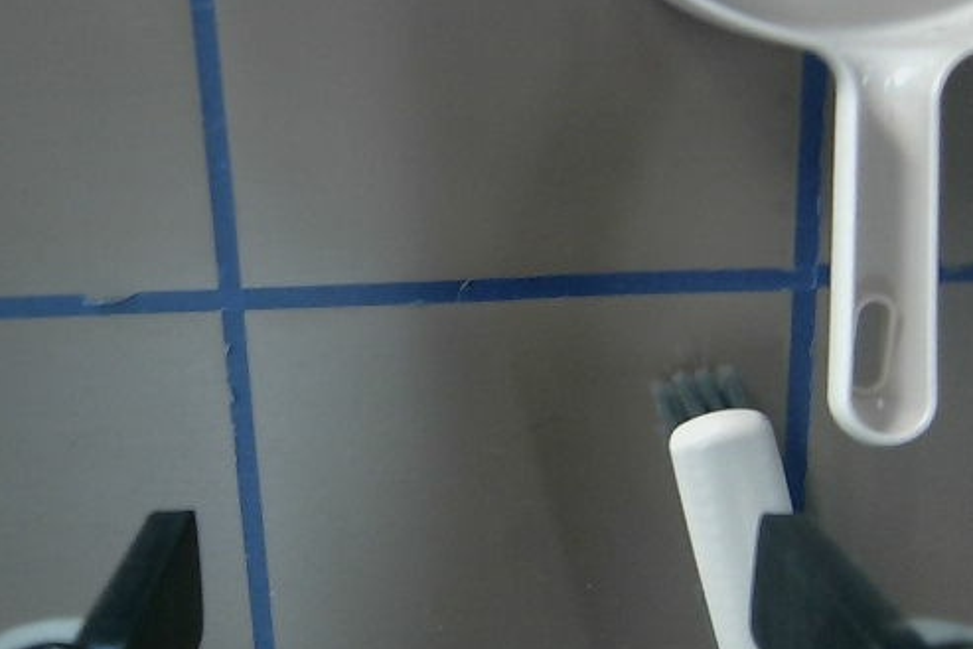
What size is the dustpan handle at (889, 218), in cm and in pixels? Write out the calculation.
Real size ≈ 13.7 cm
Opposite edges: (888, 444), (891, 54)
Size in the image = √((891 − 888)² + (444 − 54)²) = 390 px
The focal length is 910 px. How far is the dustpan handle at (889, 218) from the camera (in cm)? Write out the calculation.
Depth = focal length × real size / size in the image = 910 × 13.7 / 390 = 32.0 cm
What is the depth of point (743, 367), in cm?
38.0
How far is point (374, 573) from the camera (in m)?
0.402
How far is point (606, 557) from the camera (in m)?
0.394
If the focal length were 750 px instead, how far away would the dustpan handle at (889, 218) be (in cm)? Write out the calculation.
Depth = focal length × real size / size in the image = 750 × 13.7 / 390 = 26.3 cm
